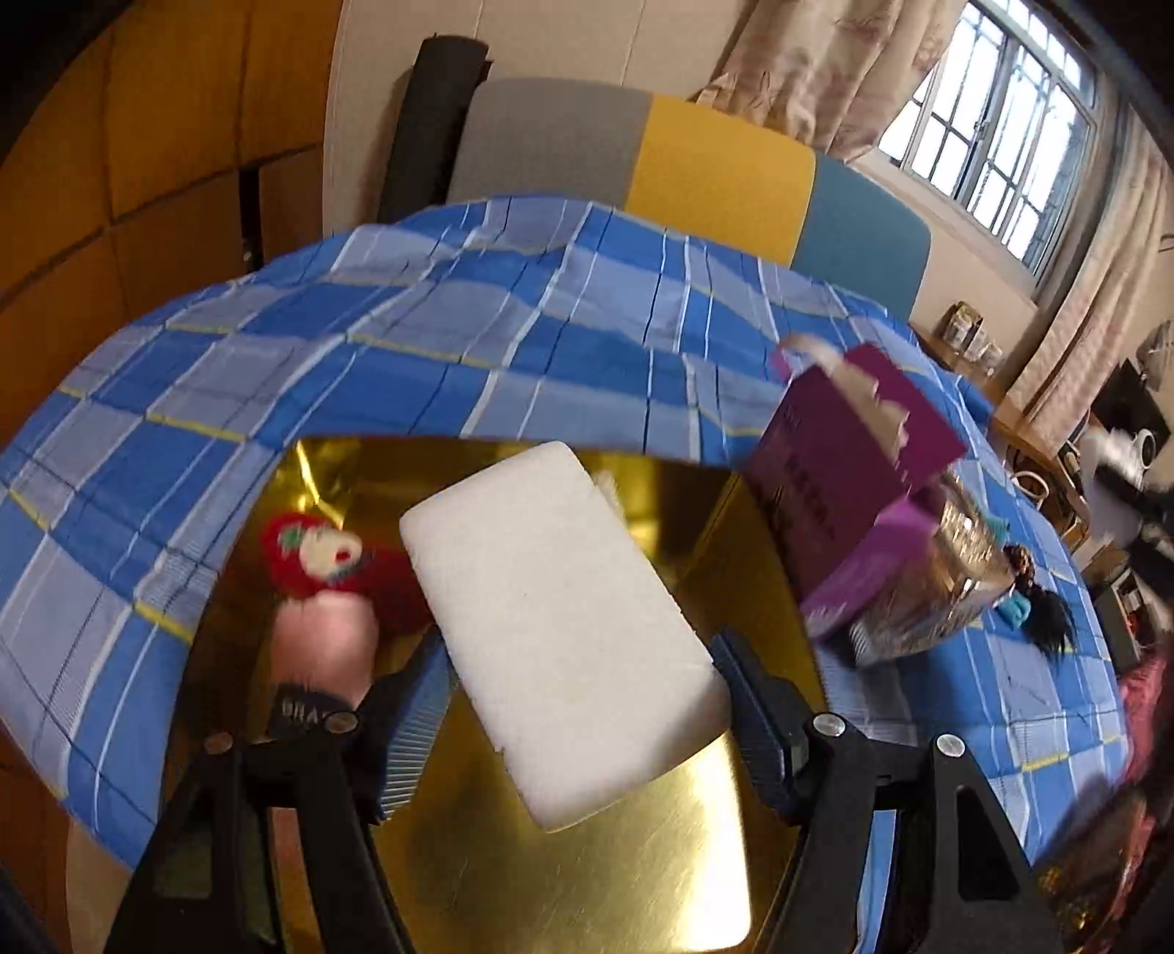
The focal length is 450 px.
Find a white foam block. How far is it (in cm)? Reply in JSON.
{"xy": [558, 617], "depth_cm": 10.7}
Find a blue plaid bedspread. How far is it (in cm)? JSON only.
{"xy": [441, 346], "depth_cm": 39.8}
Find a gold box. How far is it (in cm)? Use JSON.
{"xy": [661, 845], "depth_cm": 16.7}
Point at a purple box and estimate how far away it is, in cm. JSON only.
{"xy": [859, 478], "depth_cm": 17.9}
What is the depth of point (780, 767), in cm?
6.4
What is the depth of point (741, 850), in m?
0.166
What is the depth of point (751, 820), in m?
0.178
